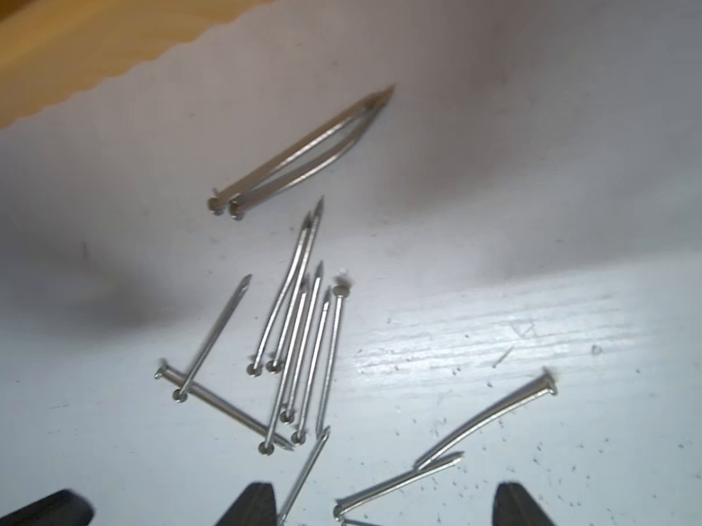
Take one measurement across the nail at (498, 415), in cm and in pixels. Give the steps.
Real size ≈ 6.9 cm
Edge pixels: (416, 469), (553, 380)
Size in the image = √((553 − 416)² + (469 − 380)²) = 163 px
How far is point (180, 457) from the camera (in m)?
0.211
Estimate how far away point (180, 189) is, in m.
0.155
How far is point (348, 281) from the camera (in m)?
0.152
